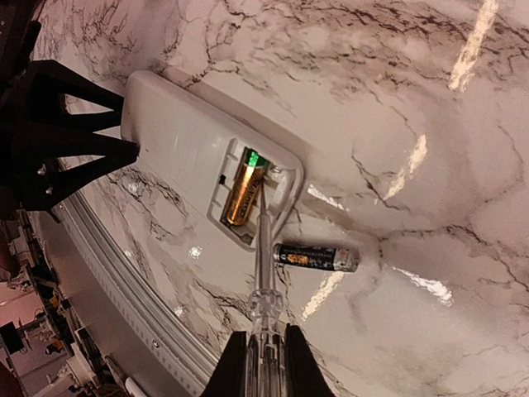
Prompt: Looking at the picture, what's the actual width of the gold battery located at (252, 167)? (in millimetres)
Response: 12 millimeters.

